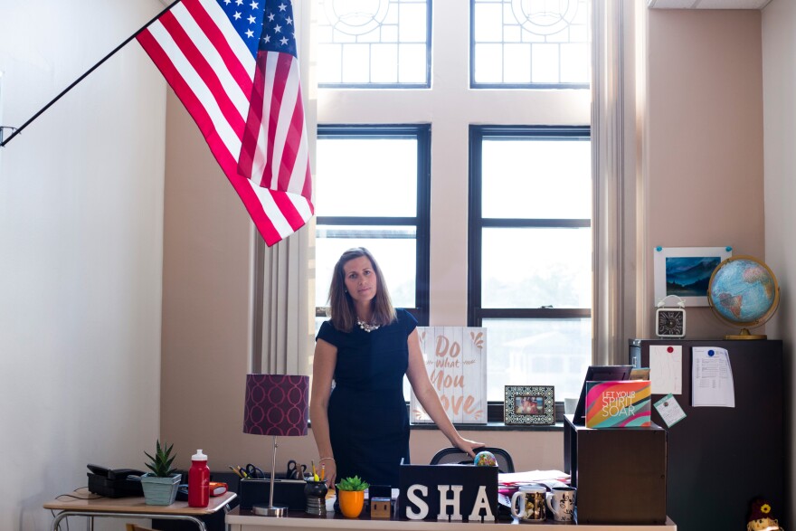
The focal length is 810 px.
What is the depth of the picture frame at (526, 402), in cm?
478.1
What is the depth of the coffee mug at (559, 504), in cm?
270.7
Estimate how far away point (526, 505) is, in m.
2.703
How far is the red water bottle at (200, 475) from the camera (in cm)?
321.9
